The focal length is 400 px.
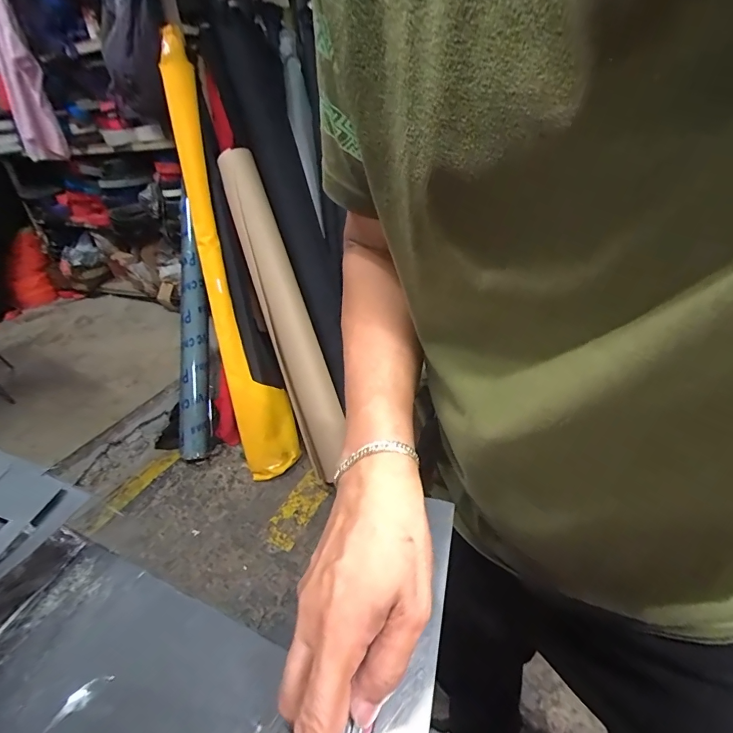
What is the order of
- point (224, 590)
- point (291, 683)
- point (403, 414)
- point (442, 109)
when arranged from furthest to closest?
point (224, 590) > point (403, 414) > point (291, 683) > point (442, 109)

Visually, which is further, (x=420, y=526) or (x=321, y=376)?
(x=321, y=376)

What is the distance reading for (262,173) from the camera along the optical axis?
60.62 inches

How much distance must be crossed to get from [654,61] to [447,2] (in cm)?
8.2

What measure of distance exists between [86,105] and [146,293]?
0.996 metres

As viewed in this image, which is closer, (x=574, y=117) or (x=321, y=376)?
(x=574, y=117)

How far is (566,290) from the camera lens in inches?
7.46

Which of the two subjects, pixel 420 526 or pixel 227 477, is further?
pixel 227 477

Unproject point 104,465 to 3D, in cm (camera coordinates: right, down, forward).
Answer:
(-104.2, 39.4, 158.7)

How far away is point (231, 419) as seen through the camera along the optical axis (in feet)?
5.971

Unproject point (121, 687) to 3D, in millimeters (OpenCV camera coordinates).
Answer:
(-155, 203, 252)

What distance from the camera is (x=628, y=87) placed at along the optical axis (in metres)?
0.136

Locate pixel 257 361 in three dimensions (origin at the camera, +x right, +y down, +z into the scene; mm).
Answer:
(-450, -22, 1645)

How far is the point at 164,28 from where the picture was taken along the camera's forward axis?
139.8 centimetres

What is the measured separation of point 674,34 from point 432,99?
0.088 m

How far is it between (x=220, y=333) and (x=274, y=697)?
139.1cm

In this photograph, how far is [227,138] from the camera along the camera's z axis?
1.486 m

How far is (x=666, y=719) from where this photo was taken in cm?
39.4

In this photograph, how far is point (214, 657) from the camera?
0.265 meters

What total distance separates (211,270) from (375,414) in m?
1.411

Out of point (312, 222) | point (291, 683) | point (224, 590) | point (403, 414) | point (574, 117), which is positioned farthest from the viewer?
point (312, 222)

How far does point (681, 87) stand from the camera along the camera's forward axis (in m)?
0.130

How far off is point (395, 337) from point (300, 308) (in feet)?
4.359
